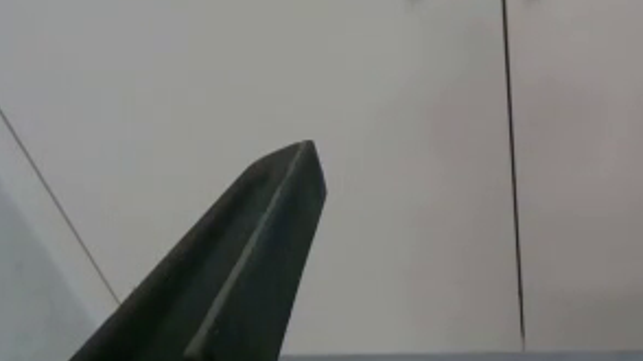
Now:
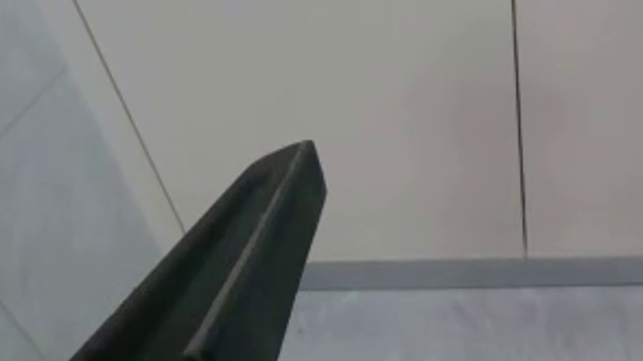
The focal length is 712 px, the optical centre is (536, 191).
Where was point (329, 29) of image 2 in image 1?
[288, 113]
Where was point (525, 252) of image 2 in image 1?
[522, 344]
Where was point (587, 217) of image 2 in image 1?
[593, 311]
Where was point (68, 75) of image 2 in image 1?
out of view
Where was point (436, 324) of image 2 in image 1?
out of view
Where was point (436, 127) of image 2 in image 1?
[418, 219]
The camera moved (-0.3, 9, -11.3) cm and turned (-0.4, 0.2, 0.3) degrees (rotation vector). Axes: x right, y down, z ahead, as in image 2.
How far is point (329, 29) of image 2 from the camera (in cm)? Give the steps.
Match in image 1: (288, 113)
Lens distortion: small
Corrected for the turn = (288, 113) rotated by (0.4, -0.2, -0.3) degrees = (285, 109)
Parallax in y = 109 - 29 = 80 px
Pixels from centre = 109 - 191 = -82 px
Depth = (focal length * move down - pixels from centre * move ahead) / parallax = (712 * 9 - (-82) * (-11.3)) / 80 = (6408 - 926.6) / 80 = 5481.4 / 80 = 68.5 cm
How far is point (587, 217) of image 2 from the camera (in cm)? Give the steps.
Match in image 1: (593, 311)
Lens distortion: small
Corrected for the turn = (593, 311) rotated by (0.4, -0.2, -0.3) degrees = (591, 306)
Parallax in y = 306 - 217 = 89 px
Pixels from centre = 306 - 191 = 115 px
Depth = (focal length * move down - pixels from centre * move ahead) / parallax = (712 * 9 - 115 * (-11.3)) / 89 = (6408 - (-1299.5)) / 89 = 7707.5 / 89 = 86.6 cm
